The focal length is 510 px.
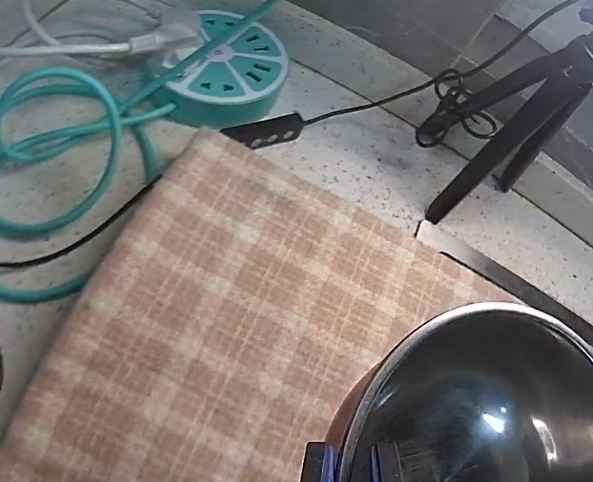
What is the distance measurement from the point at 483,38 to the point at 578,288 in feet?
0.821

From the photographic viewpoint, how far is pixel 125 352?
0.249 metres

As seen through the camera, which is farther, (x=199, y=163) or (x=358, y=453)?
(x=199, y=163)

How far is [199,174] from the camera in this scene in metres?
0.309

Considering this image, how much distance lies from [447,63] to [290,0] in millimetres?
145

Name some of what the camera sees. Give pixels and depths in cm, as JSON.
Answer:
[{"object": "checked cloth", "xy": [214, 355], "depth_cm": 26.3}, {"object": "teal power hub", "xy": [229, 62], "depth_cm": 37.7}]

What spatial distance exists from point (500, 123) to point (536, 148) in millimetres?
46

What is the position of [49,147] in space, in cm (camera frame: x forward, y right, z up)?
(32.0, -17.1, 7.0)

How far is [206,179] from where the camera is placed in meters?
0.310

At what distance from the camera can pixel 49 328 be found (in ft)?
0.893

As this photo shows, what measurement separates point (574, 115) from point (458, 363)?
1.192ft

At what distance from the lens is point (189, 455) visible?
0.763 feet

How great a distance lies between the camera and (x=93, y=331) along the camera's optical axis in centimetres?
24.5

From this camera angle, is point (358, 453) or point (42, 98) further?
point (42, 98)

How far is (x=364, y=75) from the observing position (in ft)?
1.405

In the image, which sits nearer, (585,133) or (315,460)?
(315,460)

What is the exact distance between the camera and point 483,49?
1.326 ft

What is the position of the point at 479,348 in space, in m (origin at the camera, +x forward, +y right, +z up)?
(0.151, 0.058, -0.033)
